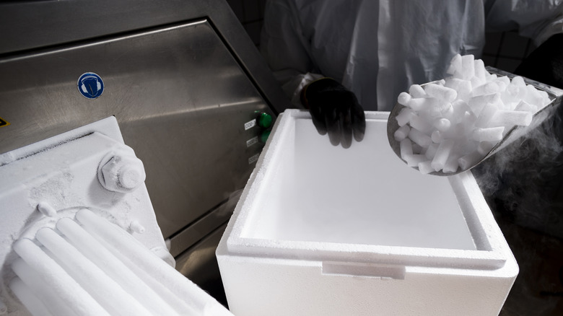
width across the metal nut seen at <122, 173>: 5.2 cm
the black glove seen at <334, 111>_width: 9.3 cm
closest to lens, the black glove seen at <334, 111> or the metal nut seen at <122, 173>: The metal nut
